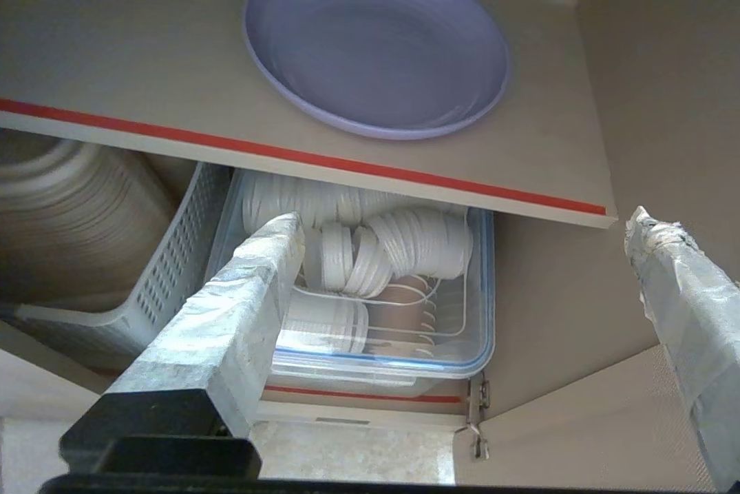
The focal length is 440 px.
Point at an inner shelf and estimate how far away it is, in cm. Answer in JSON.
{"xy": [543, 173], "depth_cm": 33.9}
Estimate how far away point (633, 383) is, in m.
0.291
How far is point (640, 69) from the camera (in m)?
0.328
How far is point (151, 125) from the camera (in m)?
0.283
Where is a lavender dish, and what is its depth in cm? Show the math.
Pixel: (376, 66)
Opposite edges: (261, 70), (510, 70)
Size in pixels = 510 − 261 = 249 px
True size ≈ 18.8 cm
Distance = focal length × true size / size in pixels = 440 × 18.8 / 249 = 33.2 cm
